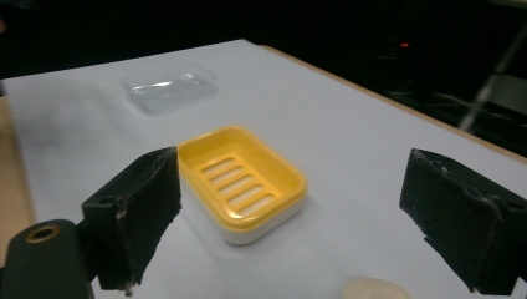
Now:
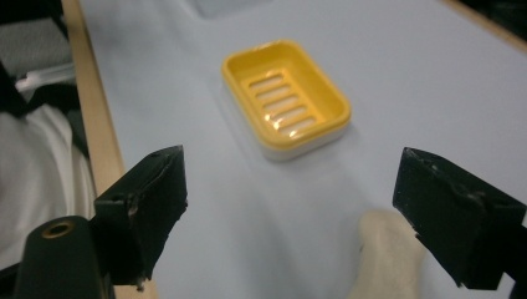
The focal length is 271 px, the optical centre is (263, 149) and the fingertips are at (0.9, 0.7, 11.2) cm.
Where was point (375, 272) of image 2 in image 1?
out of view
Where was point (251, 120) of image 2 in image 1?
[208, 204]
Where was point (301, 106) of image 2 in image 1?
[257, 185]
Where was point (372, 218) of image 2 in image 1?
[354, 289]
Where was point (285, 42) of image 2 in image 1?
[232, 127]
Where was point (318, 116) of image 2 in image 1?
[276, 192]
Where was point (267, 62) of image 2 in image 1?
[217, 148]
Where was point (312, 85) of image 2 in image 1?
[264, 163]
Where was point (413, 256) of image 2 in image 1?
out of view
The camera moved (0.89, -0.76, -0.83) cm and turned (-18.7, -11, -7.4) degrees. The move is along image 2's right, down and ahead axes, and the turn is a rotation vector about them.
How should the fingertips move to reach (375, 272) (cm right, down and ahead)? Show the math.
In image 1: out of view, so can't triangulate
Depth by eye ≈ 18.3 cm
Right of the camera ≈ 7.7 cm
Down from the camera ≈ 8.4 cm
From the fingertips = (right, down, depth) − fingertips = (7.7, 8.4, 18.3) − (0.9, 0.7, 11.2) = (6.8, 7.7, 7.1) cm
Would closing now pinch that exact spot? no
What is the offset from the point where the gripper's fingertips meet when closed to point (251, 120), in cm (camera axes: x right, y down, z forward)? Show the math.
In image 1: (208, 204)
Lens distortion: small, but the shift is too small to rely on once the turn is undone
Depth by eye ≈ 24.7 cm
Right of the camera = (x − centre x) × depth / focal length = (251 − 263) × 24.7 / 271 = -1.1 cm
Down from the camera = (y − centre y) × depth / focal length = (120 − 149) × 24.7 / 271 = -2.6 cm
From the fingertips = (right, down, depth) − fingertips = (-1.1, -2.6, 24.7) − (0.9, 0.7, 11.2) = (-2.0, -3.3, 13.5) cm
Would closing now pinch that exact spot? no
